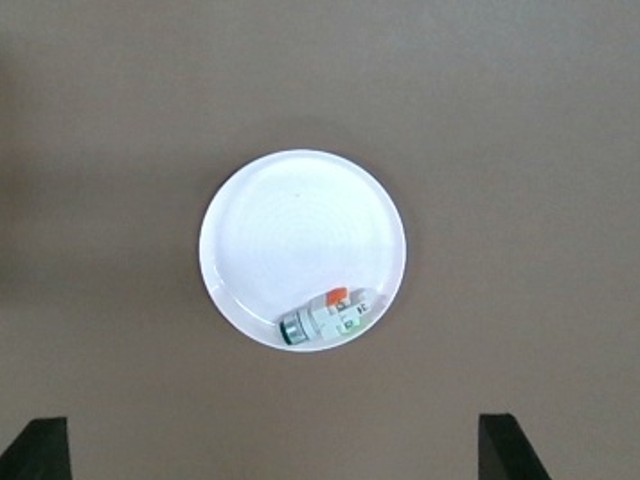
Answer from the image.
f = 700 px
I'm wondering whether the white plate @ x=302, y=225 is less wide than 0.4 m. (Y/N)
Y
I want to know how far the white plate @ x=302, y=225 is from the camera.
The camera is 62.8 cm from the white plate @ x=302, y=225.
